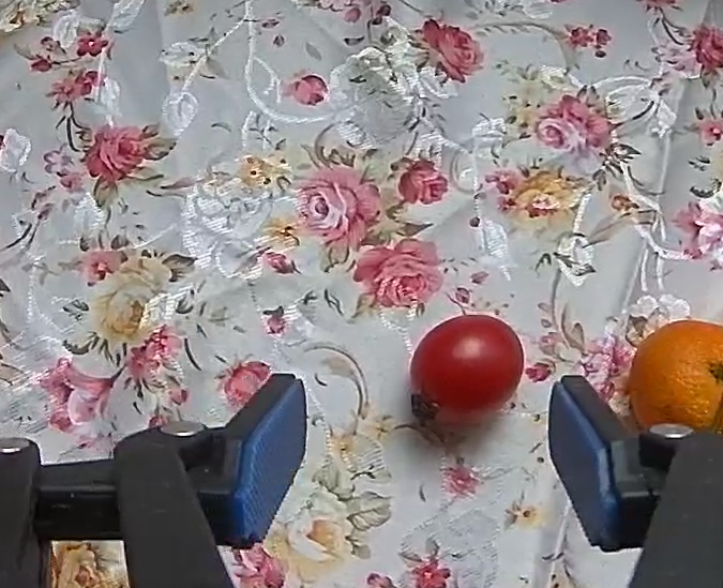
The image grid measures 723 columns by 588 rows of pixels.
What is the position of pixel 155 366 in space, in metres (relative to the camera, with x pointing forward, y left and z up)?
(0.246, 0.065, -0.024)

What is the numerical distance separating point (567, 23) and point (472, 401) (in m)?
0.160

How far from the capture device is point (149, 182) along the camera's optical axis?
0.888ft

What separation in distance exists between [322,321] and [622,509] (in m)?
0.170

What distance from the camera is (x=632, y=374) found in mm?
246

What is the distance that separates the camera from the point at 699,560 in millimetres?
71

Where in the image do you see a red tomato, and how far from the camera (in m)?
[467, 371], 0.231 m

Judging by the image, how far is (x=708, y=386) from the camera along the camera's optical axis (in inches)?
8.92

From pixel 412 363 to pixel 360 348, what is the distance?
0.026m

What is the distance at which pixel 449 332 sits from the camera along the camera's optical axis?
23.5 centimetres

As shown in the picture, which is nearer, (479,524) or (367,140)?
(479,524)

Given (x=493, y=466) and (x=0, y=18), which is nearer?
(x=493, y=466)

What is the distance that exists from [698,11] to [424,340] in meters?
0.190

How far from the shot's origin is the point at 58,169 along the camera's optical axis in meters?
0.271

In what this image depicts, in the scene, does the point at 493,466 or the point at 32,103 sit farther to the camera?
the point at 32,103

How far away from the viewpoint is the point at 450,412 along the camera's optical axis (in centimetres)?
23.4

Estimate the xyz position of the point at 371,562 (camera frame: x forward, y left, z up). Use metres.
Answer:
(0.240, -0.002, -0.084)

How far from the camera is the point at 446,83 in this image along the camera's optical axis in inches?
11.11
